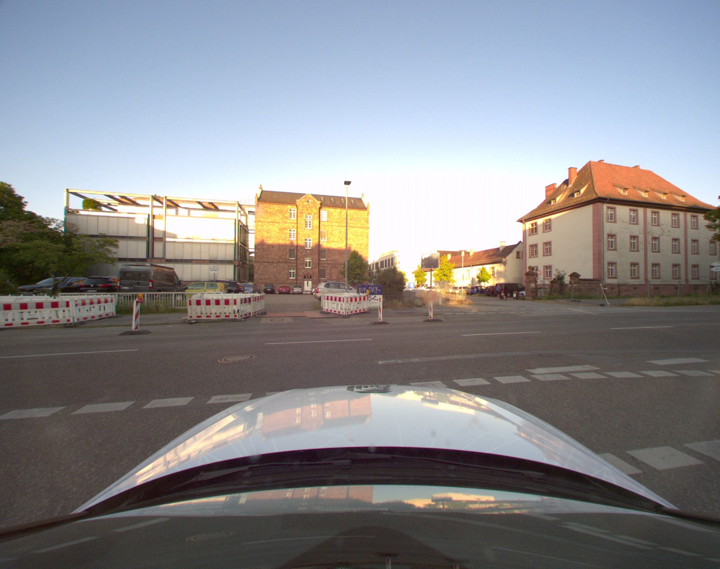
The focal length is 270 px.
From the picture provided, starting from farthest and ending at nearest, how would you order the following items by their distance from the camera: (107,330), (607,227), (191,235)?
(191,235), (607,227), (107,330)

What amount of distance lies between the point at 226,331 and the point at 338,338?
176 inches

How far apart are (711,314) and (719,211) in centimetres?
1562

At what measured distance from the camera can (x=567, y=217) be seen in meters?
35.2

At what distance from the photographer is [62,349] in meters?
6.42

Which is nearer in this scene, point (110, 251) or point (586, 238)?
point (110, 251)

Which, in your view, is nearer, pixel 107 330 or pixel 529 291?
pixel 107 330

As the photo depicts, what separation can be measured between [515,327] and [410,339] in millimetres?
4772

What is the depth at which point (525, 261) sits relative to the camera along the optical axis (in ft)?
136

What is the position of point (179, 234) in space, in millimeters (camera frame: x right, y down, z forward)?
(-32880, -8485, 47732)

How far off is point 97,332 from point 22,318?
6677 millimetres

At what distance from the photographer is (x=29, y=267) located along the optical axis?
3454cm

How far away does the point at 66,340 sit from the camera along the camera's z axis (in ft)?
25.8

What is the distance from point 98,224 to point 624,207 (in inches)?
3020

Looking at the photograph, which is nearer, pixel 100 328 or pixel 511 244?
pixel 100 328

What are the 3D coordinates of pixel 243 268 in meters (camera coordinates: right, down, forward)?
(-24.42, -2.87, 54.23)

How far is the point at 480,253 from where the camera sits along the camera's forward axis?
5529 centimetres

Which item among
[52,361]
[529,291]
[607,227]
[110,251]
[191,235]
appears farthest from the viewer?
[191,235]

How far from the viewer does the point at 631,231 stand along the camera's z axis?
32699 millimetres

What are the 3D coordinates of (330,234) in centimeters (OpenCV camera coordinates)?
(-694, -972, 5422)

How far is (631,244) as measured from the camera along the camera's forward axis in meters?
32.7

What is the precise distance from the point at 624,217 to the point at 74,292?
50929 mm

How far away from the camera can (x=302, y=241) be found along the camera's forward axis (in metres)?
52.4
